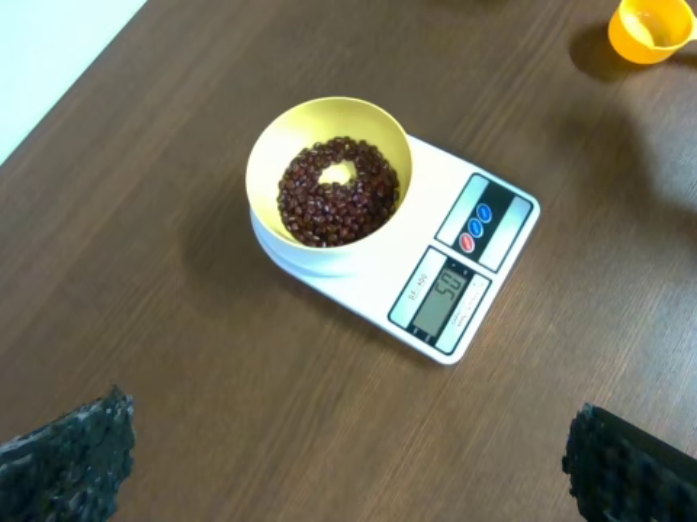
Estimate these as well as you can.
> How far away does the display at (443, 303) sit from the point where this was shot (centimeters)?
Roughly 35.5 cm from the viewpoint.
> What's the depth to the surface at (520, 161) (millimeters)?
Depth: 403 mm.
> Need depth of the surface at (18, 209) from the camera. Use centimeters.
46.1 cm.
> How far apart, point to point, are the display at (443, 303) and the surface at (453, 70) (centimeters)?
approx 23.2 cm
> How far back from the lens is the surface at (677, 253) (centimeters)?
Around 36.0 cm.
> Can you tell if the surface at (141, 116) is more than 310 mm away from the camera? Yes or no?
yes
